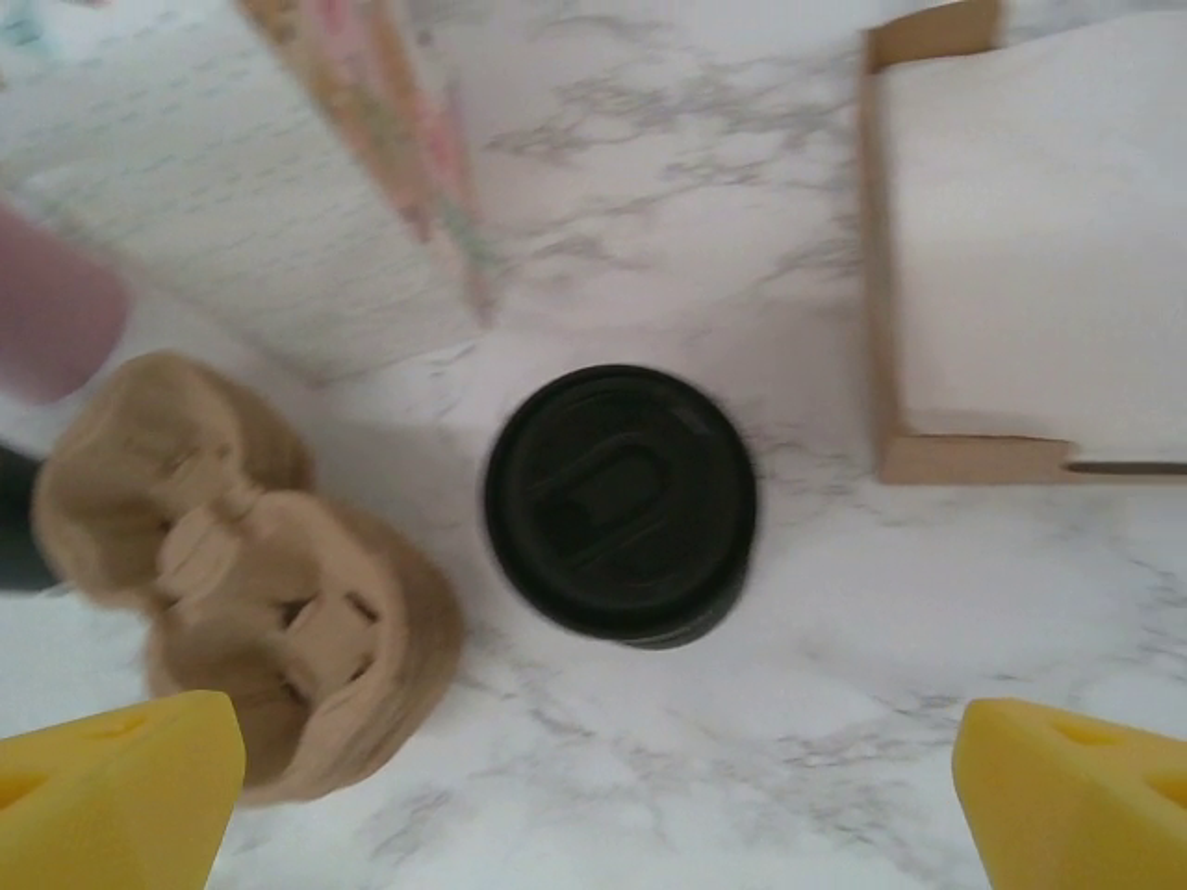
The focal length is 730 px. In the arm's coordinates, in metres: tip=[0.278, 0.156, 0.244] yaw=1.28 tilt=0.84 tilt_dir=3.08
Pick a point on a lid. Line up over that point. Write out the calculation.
Lid: at (620, 477)
Spot straight below the gripper: (742, 742)
Error right in the image ≈ -0.021 m
Error up in the image ≈ 0.074 m
Image right, in the arm's axes = (cos(yaw), sin(yaw)) = (cos(1.28), sin(1.28)) = (0.287, 0.958)
Image up, in the arm's axes = (-sin(yaw), cos(yaw)) = (-0.958, 0.287)
Move = error right × image right + error up × image up = -0.021 × (0.287, 0.958) + 0.074 × (-0.958, 0.287) = (-0.077, 0.001) m
New position = tip + move = (0.278, 0.156) + (-0.077, 0.001) = (0.201, 0.157) m
Length of the move = √((-0.077)² + 0.001²) = 0.077 m
Lined up before moving (within 0.02 m)? 0.077 ≥ 0.02, so no
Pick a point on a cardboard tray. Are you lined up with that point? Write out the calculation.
Cardboard tray: at (957, 28)
Spot straight below the gripper: (742, 742)
Error right in the image ≈ 0.126 m
Error up in the image ≈ 0.305 m
Image right, in the arm's axes = (cos(yaw), sin(yaw)) = (cos(1.28), sin(1.28)) = (0.287, 0.958)
Image up, in the arm's axes = (-sin(yaw), cos(yaw)) = (-0.958, 0.287)
Move = error right × image right + error up × image up = 0.126 × (0.287, 0.958) + 0.305 × (-0.958, 0.287) = (-0.256, 0.208) m
New position = tip + move = (0.278, 0.156) + (-0.256, 0.208) = (0.022, 0.364) m
Length of the move = √((-0.256)² + 0.208²) = 0.330 m
Lined up (within 0.02 m)? 0.330 ≥ 0.02, so no
